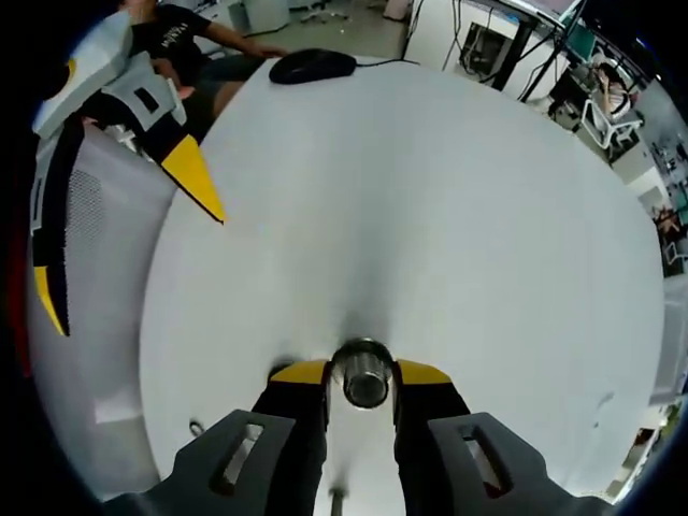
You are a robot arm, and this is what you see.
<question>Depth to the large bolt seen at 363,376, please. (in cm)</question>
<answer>Roughly 8.7 cm</answer>
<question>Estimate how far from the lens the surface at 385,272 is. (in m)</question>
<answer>Roughly 0.160 m</answer>
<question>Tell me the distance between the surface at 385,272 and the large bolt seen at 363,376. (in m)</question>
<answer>Roughly 0.086 m</answer>
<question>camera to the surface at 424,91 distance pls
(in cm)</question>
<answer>Roughly 20.9 cm</answer>
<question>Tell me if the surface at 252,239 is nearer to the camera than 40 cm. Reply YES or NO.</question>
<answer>YES</answer>
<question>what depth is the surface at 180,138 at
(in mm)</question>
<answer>Roughly 79 mm</answer>
